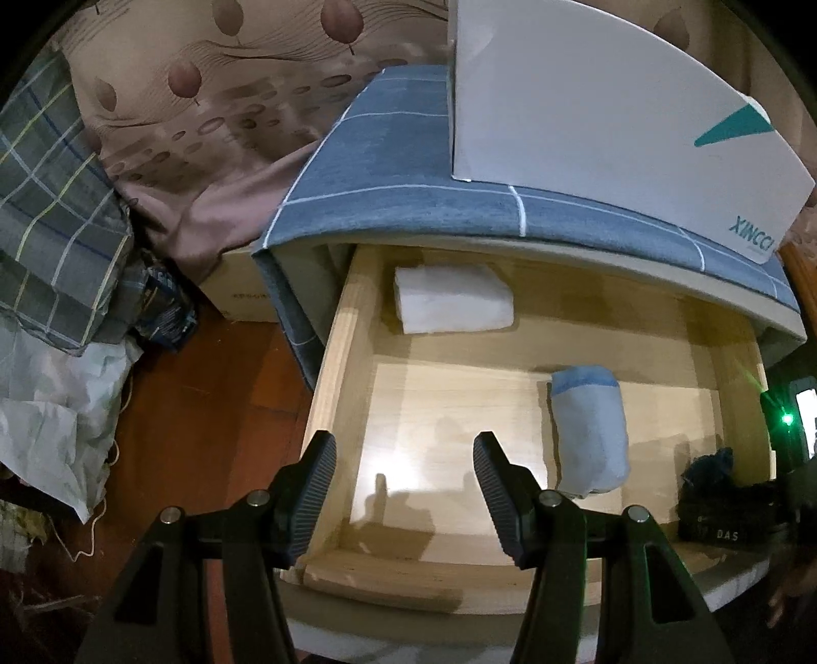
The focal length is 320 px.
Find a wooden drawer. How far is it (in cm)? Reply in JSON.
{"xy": [404, 533], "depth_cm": 20.0}
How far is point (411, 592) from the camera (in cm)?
12.3
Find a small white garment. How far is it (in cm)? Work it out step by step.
Pixel: (438, 298)
Edge pixels: (395, 300), (512, 295)
Size in the image = √((512 − 395)² + (300 − 295)²) = 117 px
True size ≈ 9.4 cm
Depth = focal length × true size / size in the image = 320 × 9.4 / 117 = 25.7 cm
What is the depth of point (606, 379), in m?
0.20
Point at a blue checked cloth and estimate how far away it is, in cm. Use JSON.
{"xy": [378, 173], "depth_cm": 15.8}
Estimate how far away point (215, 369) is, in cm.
62.8
